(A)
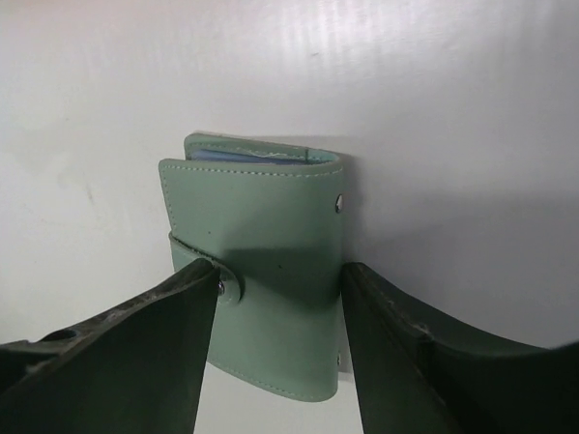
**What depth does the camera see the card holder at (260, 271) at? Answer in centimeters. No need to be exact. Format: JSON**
{"value_cm": 15}

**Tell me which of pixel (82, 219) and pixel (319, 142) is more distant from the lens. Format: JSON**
{"value": "pixel (82, 219)"}

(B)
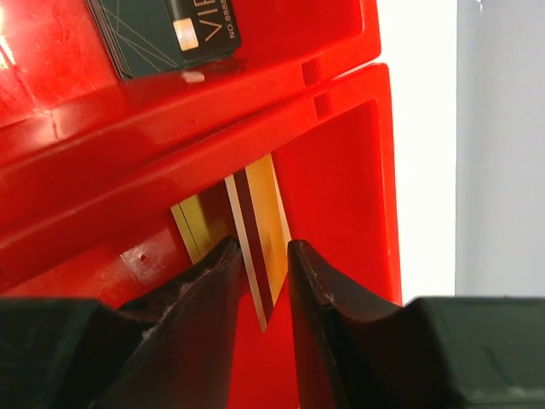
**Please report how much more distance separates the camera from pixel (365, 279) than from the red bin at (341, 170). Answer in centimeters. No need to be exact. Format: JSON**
{"value_cm": 2}

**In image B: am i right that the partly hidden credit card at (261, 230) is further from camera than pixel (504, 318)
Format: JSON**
{"value": true}

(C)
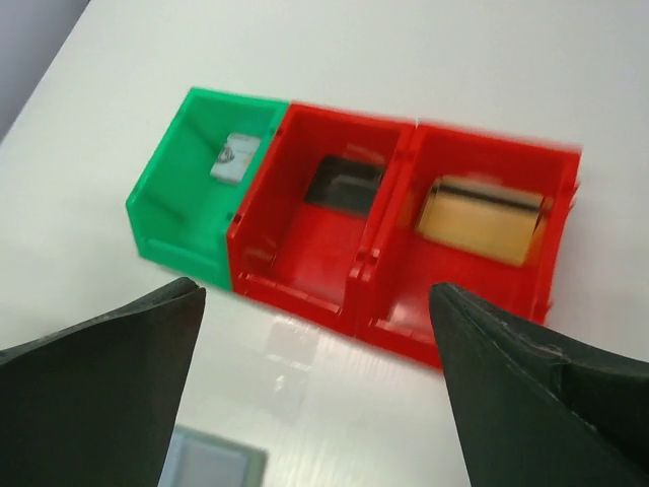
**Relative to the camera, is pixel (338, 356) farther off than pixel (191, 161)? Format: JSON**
{"value": false}

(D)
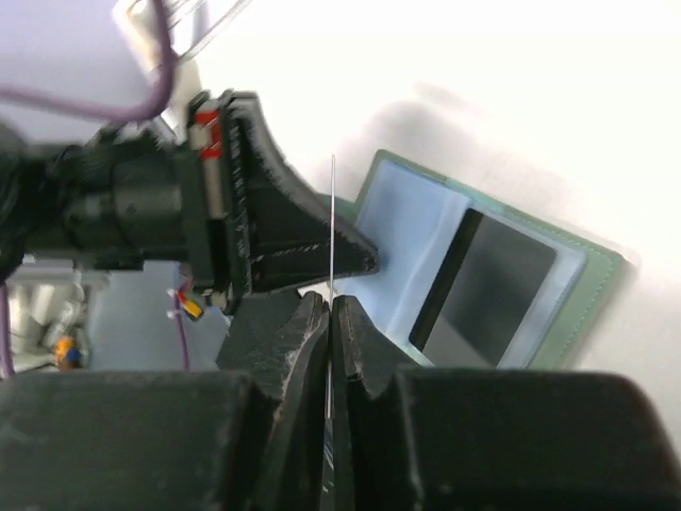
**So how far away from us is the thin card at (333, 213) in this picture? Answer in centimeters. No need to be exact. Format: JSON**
{"value_cm": 23}

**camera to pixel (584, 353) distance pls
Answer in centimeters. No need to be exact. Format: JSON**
{"value_cm": 18}

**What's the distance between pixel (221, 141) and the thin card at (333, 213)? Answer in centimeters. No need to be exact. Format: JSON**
{"value_cm": 8}

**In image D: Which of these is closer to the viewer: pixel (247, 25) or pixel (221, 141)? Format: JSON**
{"value": "pixel (221, 141)"}

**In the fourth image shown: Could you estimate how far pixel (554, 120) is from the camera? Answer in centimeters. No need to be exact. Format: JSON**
{"value_cm": 20}

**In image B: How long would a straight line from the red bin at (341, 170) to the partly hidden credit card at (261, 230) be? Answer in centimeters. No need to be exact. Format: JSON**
{"value_cm": 4}

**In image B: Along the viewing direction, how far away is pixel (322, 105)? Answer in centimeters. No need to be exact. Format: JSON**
{"value_cm": 10}

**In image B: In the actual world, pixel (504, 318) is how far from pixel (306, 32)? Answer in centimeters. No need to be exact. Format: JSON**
{"value_cm": 12}

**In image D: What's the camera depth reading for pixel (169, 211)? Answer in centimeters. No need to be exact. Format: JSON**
{"value_cm": 20}

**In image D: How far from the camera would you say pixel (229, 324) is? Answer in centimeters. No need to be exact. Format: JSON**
{"value_cm": 41}

